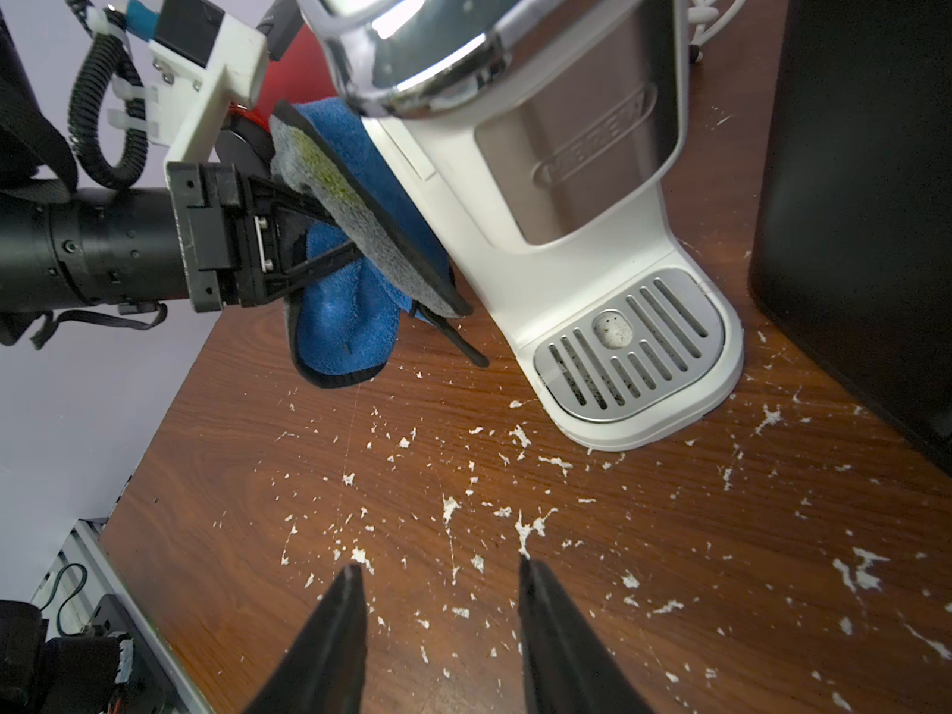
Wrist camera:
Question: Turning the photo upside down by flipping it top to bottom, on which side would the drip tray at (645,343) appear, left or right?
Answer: right

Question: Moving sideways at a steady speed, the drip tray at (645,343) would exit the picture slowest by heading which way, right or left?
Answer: left

